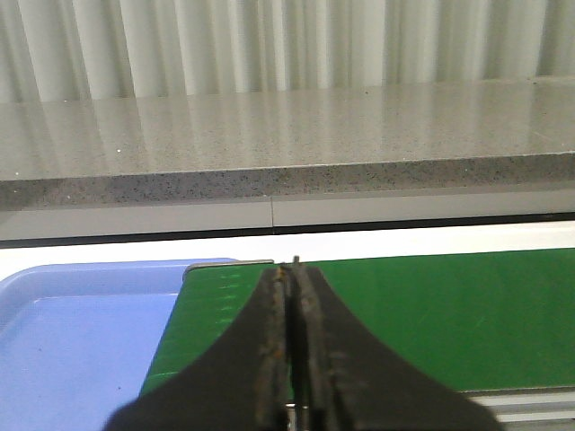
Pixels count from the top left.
[INFO] far object the spot at (54, 398) vs the spot at (118, 318): The spot at (118, 318)
[INFO] the spot at (511, 162) depth estimate: 0.55 metres
[INFO] depth difference (the spot at (207, 287) farther than the spot at (275, 401)): 0.29 metres
[INFO] foreground pick, the spot at (462, 148) vs the spot at (172, 266): The spot at (172, 266)
[INFO] the spot at (207, 287) to the spot at (172, 266) straight line: 0.12 metres
